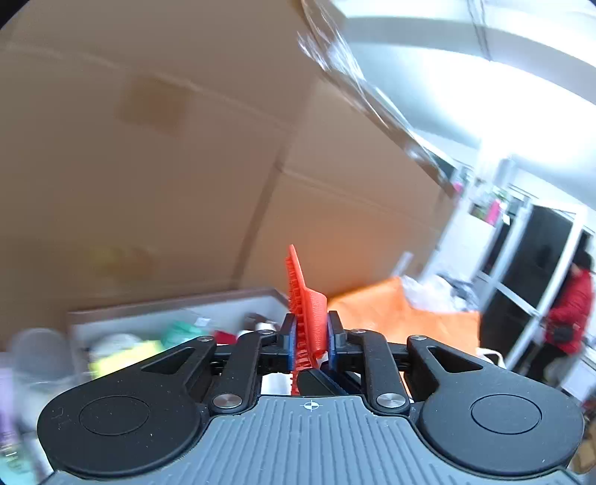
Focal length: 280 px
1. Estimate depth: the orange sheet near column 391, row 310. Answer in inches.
~23.2 inches
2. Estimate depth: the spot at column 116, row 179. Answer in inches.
~7.2 inches
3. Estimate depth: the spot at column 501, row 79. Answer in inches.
~37.7 inches
